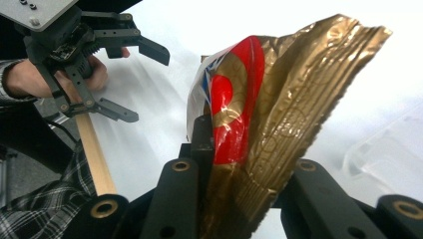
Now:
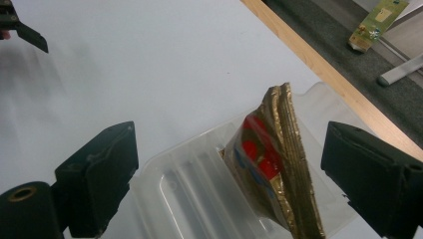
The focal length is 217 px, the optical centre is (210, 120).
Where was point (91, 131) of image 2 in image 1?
hidden
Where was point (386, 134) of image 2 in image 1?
out of view
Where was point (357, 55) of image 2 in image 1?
out of view
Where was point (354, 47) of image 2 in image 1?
out of view
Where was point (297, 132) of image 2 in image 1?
moved
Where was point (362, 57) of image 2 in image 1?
out of view
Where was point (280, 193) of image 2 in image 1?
moved
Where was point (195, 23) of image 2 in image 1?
out of view
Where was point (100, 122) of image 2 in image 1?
hidden
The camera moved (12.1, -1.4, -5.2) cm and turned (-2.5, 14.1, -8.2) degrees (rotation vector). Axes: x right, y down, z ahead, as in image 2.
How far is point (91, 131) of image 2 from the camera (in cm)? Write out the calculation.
In image 1: hidden, so can't triangulate
Depth: about 30.0 cm
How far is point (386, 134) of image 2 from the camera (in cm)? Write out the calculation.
In image 1: out of view, so can't triangulate
Depth: about 34.6 cm
